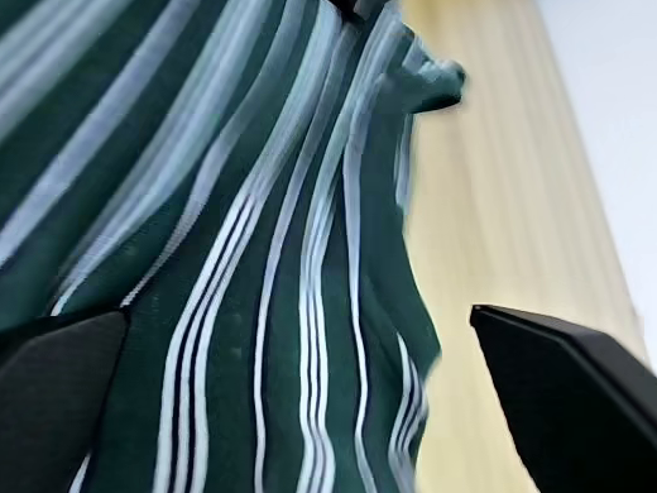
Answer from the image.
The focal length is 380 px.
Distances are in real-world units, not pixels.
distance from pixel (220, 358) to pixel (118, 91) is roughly 7.9 centimetres
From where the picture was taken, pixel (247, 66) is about 14.8 centimetres away.
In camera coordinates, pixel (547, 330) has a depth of 7.1 centimetres.
